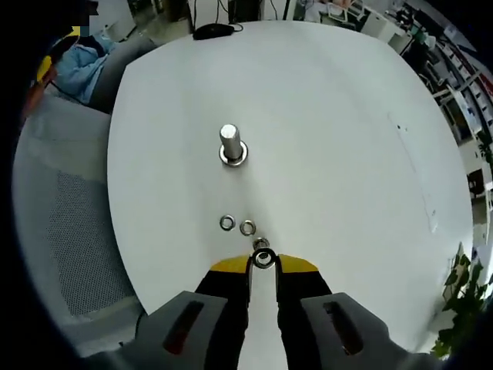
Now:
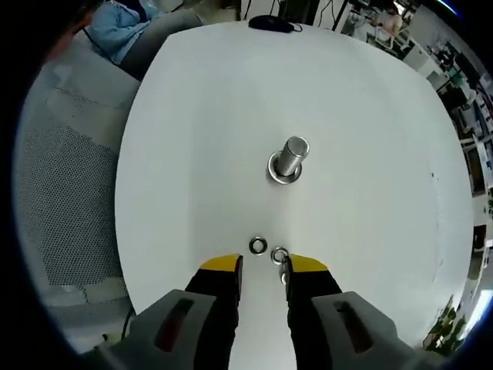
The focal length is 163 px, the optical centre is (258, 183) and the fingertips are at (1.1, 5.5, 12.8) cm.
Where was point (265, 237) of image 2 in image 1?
[233, 215]
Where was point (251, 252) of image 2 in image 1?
[223, 230]
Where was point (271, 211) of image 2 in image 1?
[234, 192]
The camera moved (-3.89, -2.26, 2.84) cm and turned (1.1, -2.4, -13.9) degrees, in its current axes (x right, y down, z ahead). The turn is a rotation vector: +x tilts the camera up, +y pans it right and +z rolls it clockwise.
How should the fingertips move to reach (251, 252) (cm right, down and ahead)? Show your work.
Match in image 1: (223, 230)
Lens distortion: small
With the camera's turn undone = (223, 230) rotated by (-1.1, 2.4, 13.9) degrees = (219, 224)
Disparity in x = 219 − 251 = -32 px
Pixels from centre = 219 − 258 = -39 px
Depth = (focal length × move right − pixels from centre × move ahead) ÷ disparity = (163 × (-3.89) − (-39) × 2.84) ÷ (-32) = (-634.07 − (-110.76)) ÷ (-32) = -523.31 ÷ (-32) = 16.4 cm
Right of the camera ≈ -0.8 cm
Down from the camera ≈ 7.4 cm
Offset = (right, down, depth) − fingertips = (-0.8, 7.4, 16.4) − (1.1, 5.5, 12.8) = (-1.9, 1.9, 3.6) cm
Between the fingers? no
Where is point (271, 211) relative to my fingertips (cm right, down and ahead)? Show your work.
Match in image 1: (234, 192)
Lens distortion: small
With the camera's turn undone = (234, 192) rotated by (-1.1, 2.4, 13.9) degrees = (239, 190)
Disparity in x = 239 − 271 = -32 px
Pixels from centre = 239 − 258 = -19 px
Depth = (focal length × move right − pixels from centre × move ahead) ÷ disparity = (163 × (-3.89) − (-19) × 2.84) ÷ (-32) = (-634.07 − (-53.96)) ÷ (-32) = -580.11 ÷ (-32) = 18.1 cm
Right of the camera = (x − centre x) × depth ÷ focal length = (271 − 258) × 18.1 ÷ 163 = 1.4 cm
Down from the camera = (y − centre y) × depth ÷ focal length = (211 − 183) × 18.1 ÷ 163 = 3.1 cm
Offset = (right, down, depth) − fingertips = (1.4, 3.1, 18.1) − (1.1, 5.5, 12.8) = (0.3, -2.4, 5.3) cm
Between the fingers? no
